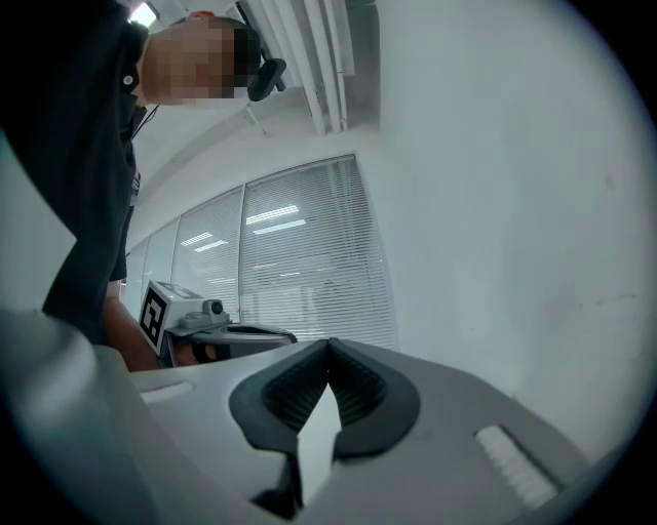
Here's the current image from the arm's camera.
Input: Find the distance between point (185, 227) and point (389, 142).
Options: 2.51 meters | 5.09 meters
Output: 2.51 meters
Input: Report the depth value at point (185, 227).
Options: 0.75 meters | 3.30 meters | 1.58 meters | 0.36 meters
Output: 1.58 meters
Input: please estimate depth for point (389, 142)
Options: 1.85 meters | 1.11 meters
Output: 1.11 meters
